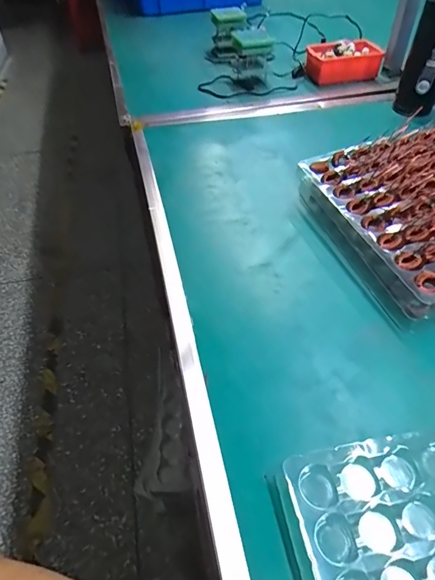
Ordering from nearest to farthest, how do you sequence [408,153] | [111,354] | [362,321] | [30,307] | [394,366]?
[394,366], [362,321], [408,153], [111,354], [30,307]

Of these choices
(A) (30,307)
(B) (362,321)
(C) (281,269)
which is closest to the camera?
(B) (362,321)

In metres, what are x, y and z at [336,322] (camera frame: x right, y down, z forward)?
(0.127, 0.035, 0.425)

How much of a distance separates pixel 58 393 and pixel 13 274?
1.888 ft

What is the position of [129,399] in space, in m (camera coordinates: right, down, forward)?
(-0.249, 0.309, 1.123)

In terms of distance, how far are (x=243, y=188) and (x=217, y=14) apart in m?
0.65

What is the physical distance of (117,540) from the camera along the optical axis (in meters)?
0.89

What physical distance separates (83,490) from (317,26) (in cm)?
143.7

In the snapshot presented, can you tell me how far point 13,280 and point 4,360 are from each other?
13.75 inches

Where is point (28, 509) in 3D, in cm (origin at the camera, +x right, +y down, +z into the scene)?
(-44.5, 51.9, 93.4)

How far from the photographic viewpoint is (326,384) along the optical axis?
37.0 cm

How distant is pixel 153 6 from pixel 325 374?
1.52 meters

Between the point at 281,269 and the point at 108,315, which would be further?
the point at 108,315

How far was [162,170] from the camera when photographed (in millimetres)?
632

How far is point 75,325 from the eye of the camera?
1.37 metres

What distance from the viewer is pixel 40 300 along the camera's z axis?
4.471 feet

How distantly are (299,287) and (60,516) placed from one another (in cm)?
84.5

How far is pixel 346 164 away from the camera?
54.9cm

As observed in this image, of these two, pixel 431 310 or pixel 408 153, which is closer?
pixel 431 310

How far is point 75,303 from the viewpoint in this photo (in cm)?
138.1

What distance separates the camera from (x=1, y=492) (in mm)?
964

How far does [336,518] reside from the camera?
28.0cm
